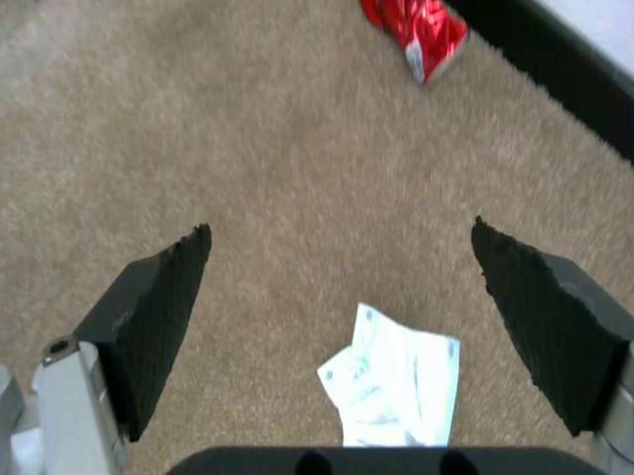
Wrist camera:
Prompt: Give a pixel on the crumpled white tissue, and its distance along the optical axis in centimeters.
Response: (393,386), 26 cm

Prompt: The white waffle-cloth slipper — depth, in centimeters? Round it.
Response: I don't see the white waffle-cloth slipper anywhere in the frame.

